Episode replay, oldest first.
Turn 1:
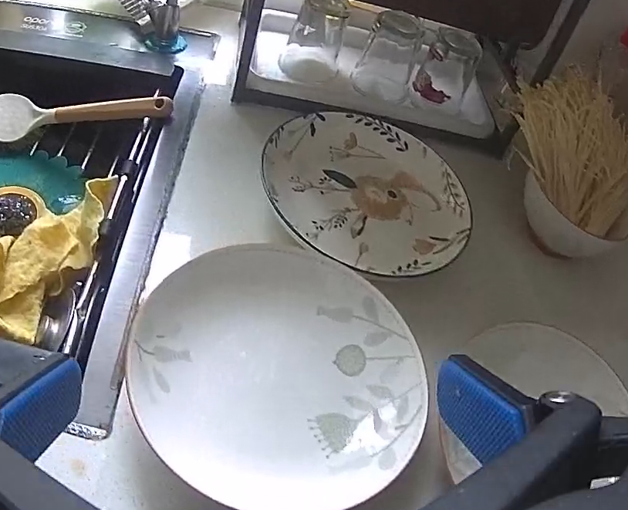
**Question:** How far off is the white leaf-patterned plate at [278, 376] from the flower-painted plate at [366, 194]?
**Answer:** 19.4 centimetres

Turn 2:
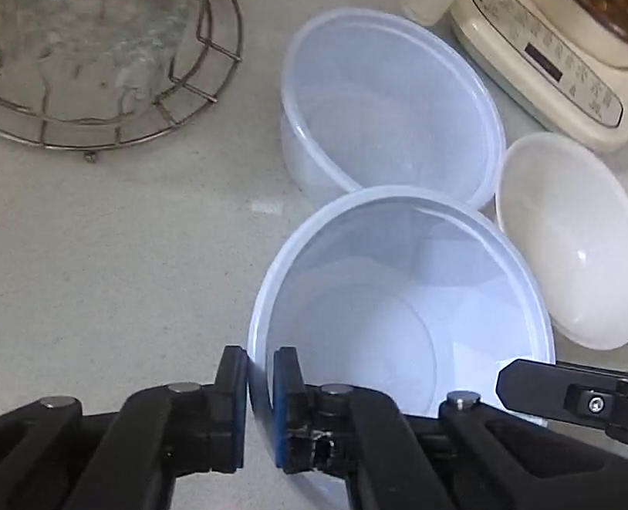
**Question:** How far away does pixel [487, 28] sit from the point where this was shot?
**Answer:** 33.5 centimetres

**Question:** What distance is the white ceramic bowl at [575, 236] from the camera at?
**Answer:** 32.8 centimetres

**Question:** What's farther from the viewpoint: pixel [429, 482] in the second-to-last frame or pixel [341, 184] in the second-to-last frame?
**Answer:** Pixel [341, 184] in the second-to-last frame

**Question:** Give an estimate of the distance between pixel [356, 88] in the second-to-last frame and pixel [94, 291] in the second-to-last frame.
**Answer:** 35.1 centimetres

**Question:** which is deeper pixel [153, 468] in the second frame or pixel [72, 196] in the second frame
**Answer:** Pixel [72, 196] in the second frame

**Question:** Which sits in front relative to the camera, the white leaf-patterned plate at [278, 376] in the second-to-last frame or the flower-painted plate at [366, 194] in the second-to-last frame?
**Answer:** The white leaf-patterned plate

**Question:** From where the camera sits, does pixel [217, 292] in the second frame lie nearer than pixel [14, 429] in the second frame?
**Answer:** No

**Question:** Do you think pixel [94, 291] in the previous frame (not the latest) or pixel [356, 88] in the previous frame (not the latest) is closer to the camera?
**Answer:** Pixel [94, 291] in the previous frame (not the latest)

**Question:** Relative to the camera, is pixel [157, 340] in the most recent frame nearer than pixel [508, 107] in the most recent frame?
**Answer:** Yes

